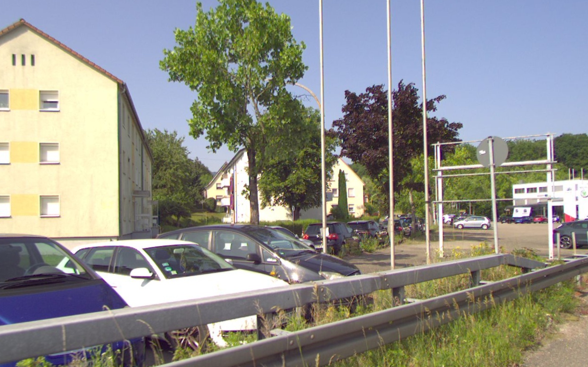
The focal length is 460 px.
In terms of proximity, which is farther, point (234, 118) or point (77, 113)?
point (77, 113)

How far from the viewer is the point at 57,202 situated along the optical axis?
22.4m

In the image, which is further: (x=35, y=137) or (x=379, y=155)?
(x=379, y=155)

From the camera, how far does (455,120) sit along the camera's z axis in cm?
2873

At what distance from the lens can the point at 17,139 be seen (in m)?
21.9

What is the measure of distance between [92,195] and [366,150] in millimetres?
15110

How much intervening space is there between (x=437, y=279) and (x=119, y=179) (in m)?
20.2

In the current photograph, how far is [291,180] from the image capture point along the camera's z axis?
44.0 metres

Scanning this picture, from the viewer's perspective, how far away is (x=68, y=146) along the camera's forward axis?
73.7 ft

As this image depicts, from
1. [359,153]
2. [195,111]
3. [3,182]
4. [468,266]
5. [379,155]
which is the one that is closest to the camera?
[468,266]

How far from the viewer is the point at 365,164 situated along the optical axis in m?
29.5

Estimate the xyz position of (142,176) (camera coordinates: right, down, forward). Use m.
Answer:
(-13.66, -0.65, 40.56)

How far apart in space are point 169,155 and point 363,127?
40888 millimetres

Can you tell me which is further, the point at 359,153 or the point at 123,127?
the point at 359,153

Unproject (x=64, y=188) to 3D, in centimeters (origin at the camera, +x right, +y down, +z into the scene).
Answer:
(-1160, 22, 2224)

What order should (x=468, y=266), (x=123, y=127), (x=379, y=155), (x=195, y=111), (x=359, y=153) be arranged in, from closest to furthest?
1. (x=468, y=266)
2. (x=195, y=111)
3. (x=123, y=127)
4. (x=359, y=153)
5. (x=379, y=155)

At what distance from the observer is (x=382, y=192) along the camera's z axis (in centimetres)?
2949

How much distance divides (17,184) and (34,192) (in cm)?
93

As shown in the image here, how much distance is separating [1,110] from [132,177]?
983 centimetres

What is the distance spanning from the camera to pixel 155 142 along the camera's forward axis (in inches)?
2479

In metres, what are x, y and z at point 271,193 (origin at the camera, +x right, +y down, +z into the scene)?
(-2.17, 0.89, 43.85)

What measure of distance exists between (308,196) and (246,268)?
37.8 m

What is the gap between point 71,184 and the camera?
73.3 ft
